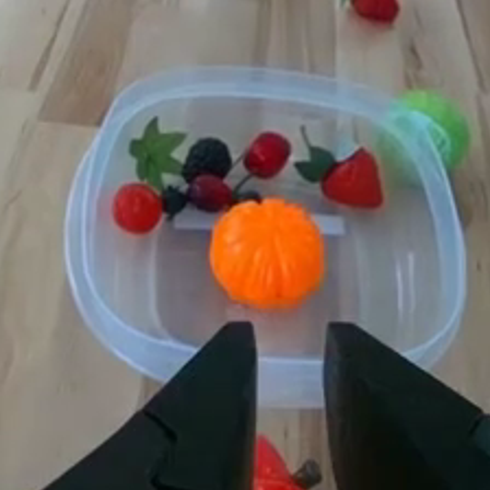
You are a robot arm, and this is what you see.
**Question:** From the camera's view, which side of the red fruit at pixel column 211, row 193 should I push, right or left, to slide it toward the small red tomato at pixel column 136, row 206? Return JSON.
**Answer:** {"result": "right"}

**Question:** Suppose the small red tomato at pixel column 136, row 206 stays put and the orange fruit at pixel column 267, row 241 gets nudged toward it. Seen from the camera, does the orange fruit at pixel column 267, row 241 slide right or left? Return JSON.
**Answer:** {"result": "left"}

